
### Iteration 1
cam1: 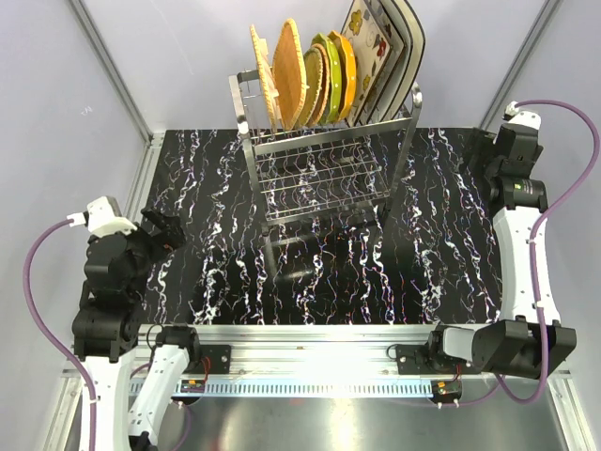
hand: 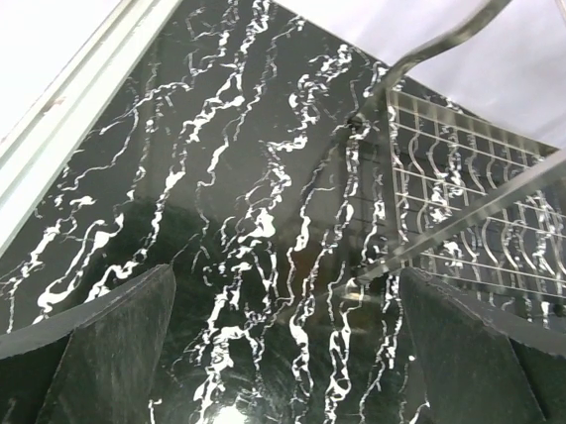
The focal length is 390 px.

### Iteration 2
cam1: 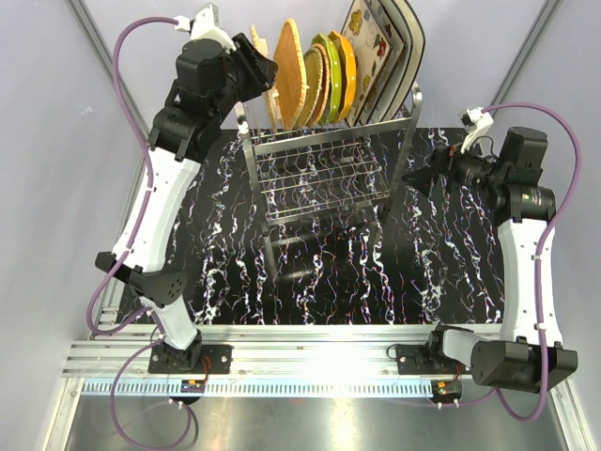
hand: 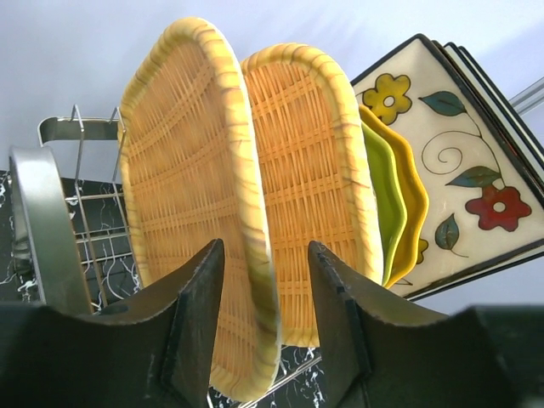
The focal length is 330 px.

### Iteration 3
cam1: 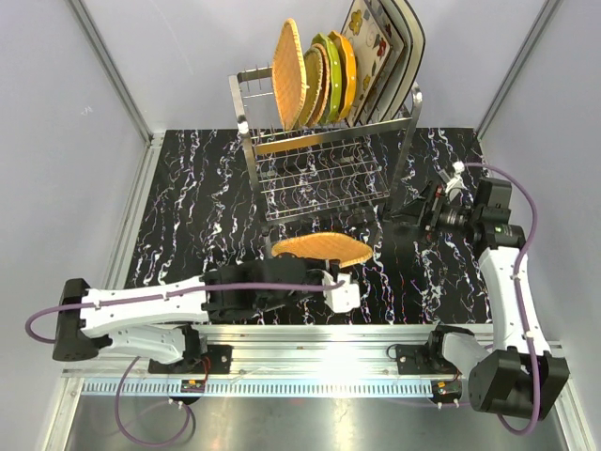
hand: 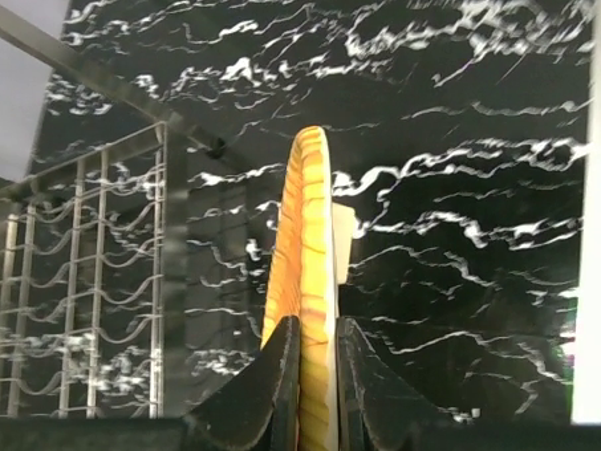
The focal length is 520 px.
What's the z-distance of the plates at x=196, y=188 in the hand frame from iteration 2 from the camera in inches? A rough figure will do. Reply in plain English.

The depth of the plates at x=196, y=188 in the hand frame from iteration 2 is 8 inches.

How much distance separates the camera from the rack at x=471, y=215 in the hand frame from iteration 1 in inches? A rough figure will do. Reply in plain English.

The z-distance from the camera to the rack at x=471, y=215 in the hand frame from iteration 1 is 13 inches.

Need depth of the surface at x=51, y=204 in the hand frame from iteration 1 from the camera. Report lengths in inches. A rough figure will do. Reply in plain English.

Measured from the camera, the surface at x=51, y=204 in the hand frame from iteration 1 is 17 inches away.

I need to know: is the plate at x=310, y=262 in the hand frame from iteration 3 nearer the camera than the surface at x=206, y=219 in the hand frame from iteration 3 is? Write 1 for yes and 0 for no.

1

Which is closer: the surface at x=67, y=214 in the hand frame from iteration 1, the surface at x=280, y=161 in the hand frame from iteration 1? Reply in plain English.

Between the surface at x=67, y=214 in the hand frame from iteration 1 and the surface at x=280, y=161 in the hand frame from iteration 1, the one closer to the camera is the surface at x=67, y=214 in the hand frame from iteration 1.

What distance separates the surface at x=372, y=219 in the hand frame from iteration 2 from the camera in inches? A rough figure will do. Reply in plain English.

The distance from the camera to the surface at x=372, y=219 in the hand frame from iteration 2 is 7 inches.

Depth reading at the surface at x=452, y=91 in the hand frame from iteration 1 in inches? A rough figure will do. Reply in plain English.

The surface at x=452, y=91 in the hand frame from iteration 1 sits 29 inches from the camera.

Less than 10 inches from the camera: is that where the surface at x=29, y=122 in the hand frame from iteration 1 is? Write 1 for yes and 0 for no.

0

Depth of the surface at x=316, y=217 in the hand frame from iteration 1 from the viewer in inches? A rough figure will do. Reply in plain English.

The camera depth at the surface at x=316, y=217 in the hand frame from iteration 1 is 21 inches.

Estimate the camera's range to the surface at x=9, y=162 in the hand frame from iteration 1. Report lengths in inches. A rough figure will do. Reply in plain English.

From where the picture was taken, the surface at x=9, y=162 in the hand frame from iteration 1 is about 17 inches away.

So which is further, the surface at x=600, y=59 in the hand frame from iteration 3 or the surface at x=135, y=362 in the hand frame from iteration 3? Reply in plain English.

Of the surface at x=600, y=59 in the hand frame from iteration 3 and the surface at x=135, y=362 in the hand frame from iteration 3, the one sitting further away is the surface at x=135, y=362 in the hand frame from iteration 3.

